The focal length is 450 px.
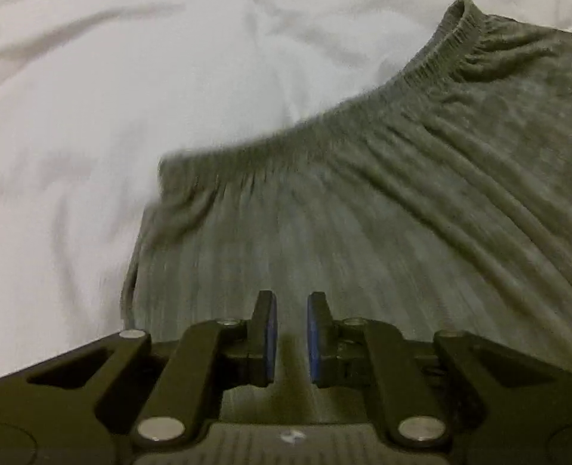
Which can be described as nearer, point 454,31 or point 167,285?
point 167,285

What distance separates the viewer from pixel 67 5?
0.30 m

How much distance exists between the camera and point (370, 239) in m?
0.21

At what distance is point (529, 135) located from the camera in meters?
0.24

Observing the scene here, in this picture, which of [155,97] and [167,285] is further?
[155,97]

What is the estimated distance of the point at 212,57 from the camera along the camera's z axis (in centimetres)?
28.2

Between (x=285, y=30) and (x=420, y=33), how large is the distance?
0.10 metres

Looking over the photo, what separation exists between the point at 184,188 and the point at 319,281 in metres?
0.09

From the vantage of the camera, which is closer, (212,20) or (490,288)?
(490,288)

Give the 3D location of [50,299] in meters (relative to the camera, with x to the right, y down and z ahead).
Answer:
(-0.129, 0.039, 0.219)

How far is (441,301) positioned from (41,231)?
22.2cm

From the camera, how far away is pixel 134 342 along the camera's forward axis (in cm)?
8.9

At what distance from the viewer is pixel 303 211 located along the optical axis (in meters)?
0.23

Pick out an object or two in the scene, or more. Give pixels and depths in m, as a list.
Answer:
- bed (122,22): 0.298 m

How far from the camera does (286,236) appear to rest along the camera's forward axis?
218 millimetres

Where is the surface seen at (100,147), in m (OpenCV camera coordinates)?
(-0.116, -0.052, 0.256)

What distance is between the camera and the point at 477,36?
0.910 feet

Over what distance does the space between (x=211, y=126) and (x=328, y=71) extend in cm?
8.4
